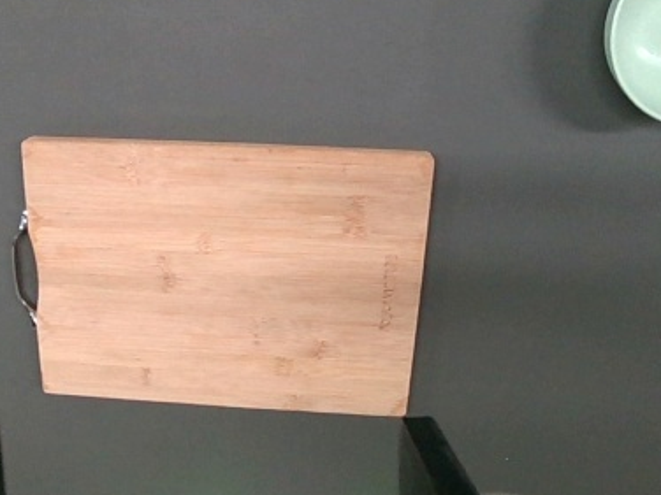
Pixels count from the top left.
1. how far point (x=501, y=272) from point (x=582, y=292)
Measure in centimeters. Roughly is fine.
About 7 cm apart.
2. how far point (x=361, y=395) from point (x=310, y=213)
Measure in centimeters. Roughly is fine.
About 18 cm apart.
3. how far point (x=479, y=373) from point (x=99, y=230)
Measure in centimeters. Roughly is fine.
About 35 cm apart.
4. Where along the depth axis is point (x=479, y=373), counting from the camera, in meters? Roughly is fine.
Looks like 0.62 m.
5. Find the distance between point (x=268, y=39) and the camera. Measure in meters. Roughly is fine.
Approximately 0.51 m.
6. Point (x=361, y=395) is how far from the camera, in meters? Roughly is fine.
Looks like 0.62 m.
